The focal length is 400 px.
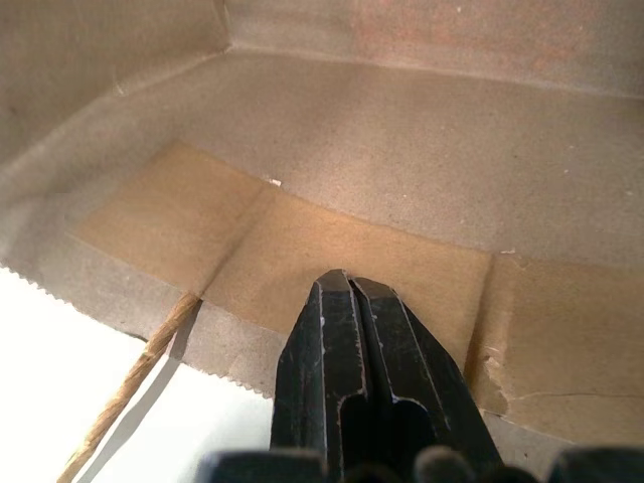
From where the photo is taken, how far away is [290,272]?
11.1 centimetres

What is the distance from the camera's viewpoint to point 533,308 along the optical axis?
0.097m

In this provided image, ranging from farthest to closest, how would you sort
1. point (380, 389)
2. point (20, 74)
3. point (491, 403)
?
point (20, 74) > point (491, 403) > point (380, 389)

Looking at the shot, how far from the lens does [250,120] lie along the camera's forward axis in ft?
0.510

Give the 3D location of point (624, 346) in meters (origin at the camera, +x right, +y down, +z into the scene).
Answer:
(0.070, 0.024, 0.088)

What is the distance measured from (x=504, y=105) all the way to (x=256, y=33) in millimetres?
119

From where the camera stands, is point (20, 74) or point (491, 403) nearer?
point (491, 403)

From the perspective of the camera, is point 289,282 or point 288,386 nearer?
point 288,386

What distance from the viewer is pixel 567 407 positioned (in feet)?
0.269

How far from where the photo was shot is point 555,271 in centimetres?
10.3

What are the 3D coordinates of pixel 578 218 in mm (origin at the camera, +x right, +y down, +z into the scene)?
(76, -7, 114)

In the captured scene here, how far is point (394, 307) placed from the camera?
75 mm

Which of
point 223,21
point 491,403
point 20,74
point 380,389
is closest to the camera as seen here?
point 380,389

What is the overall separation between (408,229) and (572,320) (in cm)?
4.7

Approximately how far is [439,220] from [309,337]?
6.6 centimetres

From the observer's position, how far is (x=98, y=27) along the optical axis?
0.148 metres

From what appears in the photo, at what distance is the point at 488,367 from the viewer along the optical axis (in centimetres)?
8.9

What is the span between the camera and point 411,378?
0.205 feet

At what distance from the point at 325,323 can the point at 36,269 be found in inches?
3.73

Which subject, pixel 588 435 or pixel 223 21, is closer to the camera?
pixel 588 435

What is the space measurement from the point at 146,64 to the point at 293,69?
0.209 feet

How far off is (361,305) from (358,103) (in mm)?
105

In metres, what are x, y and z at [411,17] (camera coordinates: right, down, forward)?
(0.040, -0.093, 0.162)
